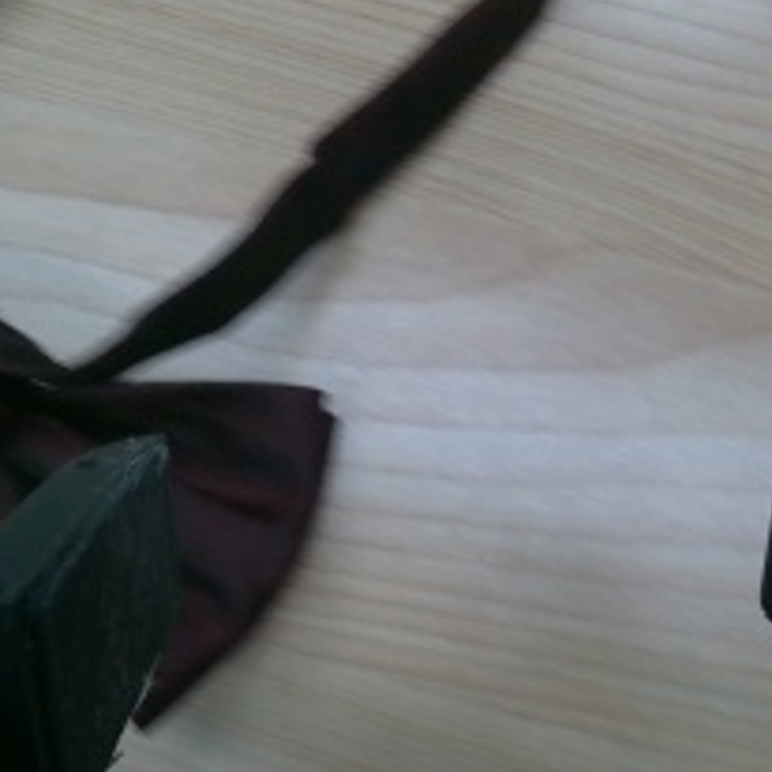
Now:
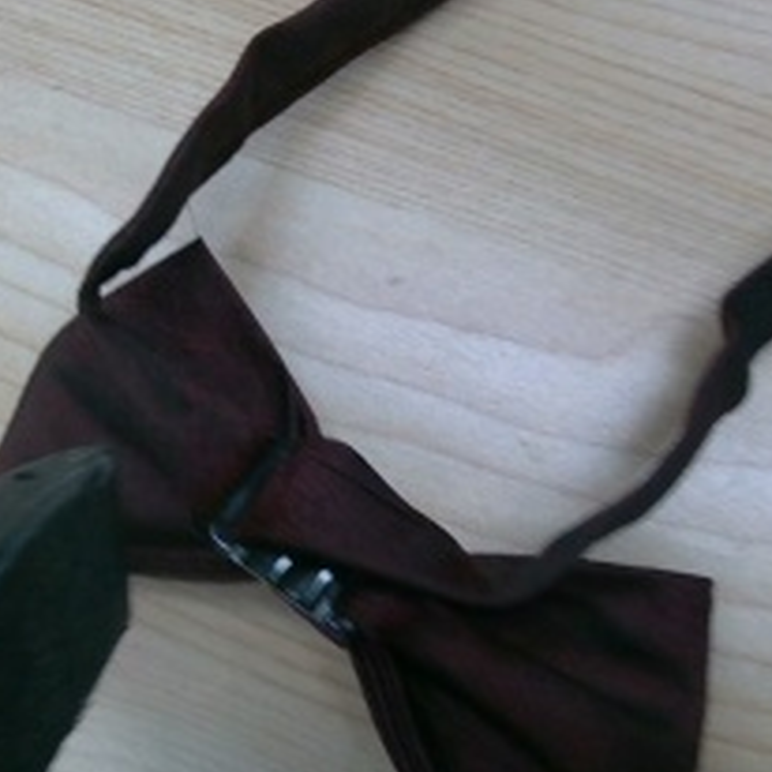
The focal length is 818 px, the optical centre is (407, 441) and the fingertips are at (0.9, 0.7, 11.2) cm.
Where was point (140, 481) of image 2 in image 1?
out of view
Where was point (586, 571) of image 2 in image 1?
[199, 390]
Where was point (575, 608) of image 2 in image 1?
[200, 428]
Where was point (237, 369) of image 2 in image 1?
out of view
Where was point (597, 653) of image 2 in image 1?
[225, 468]
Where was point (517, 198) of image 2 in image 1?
[159, 86]
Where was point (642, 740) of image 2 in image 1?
[264, 541]
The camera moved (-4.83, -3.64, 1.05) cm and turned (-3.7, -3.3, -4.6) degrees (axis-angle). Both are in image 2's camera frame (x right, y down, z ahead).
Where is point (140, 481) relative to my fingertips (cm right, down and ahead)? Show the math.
Same point in image 1: out of view, so can't triangulate
Depth by eye: about 11.8 cm
Right of the camera = (x - centre x) * depth / focal length = (140 - 407) * 11.8 / 818 = -3.9 cm
Down from the camera = (y - centre y) * depth / focal length = (481 - 441) * 11.8 / 818 = 0.6 cm
From the fingertips = (right, down, depth) - fingertips = (-3.9, 0.6, 11.8) - (0.9, 0.7, 11.2) = (-4.8, -0.1, 0.6) cm
Would closing now pinch that exact spot? maybe
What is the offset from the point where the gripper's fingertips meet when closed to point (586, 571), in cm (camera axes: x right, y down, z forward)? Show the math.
Same point in image 1: (199, 390)
Lens distortion: small
Corrected for the turn = (199, 390) rotated by (3.7, 3.3, 4.6) degrees = (254, 323)
Parallax in x = 254 - 586 = -332 px
Pixels from centre = 254 - 407 = -153 px
Depth = (focal length * move right - pixels from centre * move ahead) / parallax = (818 * (-4.83) - (-153) * 1.05) / (-332) = (-3950.94 - (-160.65)) / (-332) = -3790.29 / (-332) = 11.4 cm
Right of the camera = (x - centre x) * depth / focal length = (586 - 407) * 11.4 / 818 = 2.5 cm
Down from the camera = (y - centre y) * depth / focal length = (571 - 441) * 11.4 / 818 = 1.8 cm
From the fingertips = (right, down, depth) - fingertips = (2.5, 1.8, 11.4) - (0.9, 0.7, 11.2) = (1.6, 1.1, 0.2) cm
Would closing now pinch that exact spot? maybe
